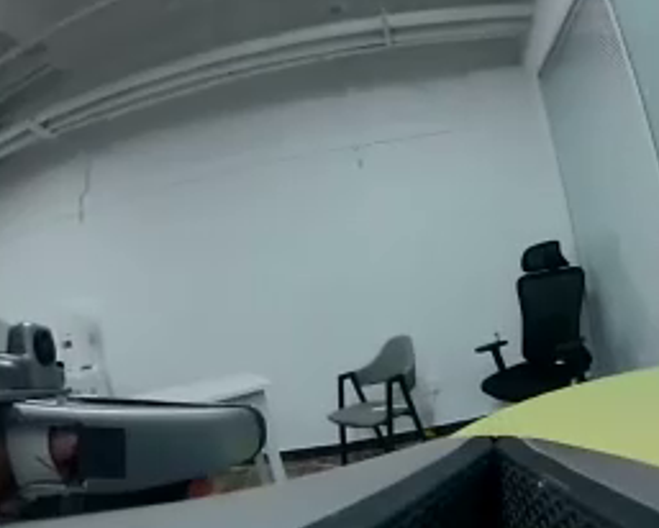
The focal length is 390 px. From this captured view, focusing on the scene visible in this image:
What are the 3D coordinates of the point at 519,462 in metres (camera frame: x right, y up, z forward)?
(0.045, -0.053, 0.087)

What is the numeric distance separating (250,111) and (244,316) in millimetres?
1497

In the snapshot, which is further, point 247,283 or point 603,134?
point 247,283

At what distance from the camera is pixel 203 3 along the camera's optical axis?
2.893 metres

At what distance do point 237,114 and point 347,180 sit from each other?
3.496 feet

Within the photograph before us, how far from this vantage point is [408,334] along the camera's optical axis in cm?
252.1

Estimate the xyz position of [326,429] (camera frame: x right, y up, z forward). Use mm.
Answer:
(-64, -1111, 2657)

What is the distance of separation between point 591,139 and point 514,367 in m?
1.432

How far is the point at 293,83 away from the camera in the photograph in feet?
9.576

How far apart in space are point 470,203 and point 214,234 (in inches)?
72.61

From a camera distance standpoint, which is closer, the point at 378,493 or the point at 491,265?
the point at 378,493

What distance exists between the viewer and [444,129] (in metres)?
2.530

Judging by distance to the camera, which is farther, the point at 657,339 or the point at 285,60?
the point at 285,60

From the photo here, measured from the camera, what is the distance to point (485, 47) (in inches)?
97.99

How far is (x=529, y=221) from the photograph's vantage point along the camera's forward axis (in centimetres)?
229.0

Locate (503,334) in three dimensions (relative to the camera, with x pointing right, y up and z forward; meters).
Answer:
(1.087, -0.480, 2.316)

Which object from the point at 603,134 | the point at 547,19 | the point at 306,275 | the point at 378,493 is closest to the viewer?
the point at 378,493

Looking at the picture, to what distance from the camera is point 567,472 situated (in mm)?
74

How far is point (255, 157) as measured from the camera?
2.951 metres

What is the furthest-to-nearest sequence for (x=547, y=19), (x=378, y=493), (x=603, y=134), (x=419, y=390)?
(x=419, y=390)
(x=547, y=19)
(x=603, y=134)
(x=378, y=493)

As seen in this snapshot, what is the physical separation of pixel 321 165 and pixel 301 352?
128.4 cm

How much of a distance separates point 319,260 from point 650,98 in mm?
2189

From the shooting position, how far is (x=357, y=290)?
2641mm
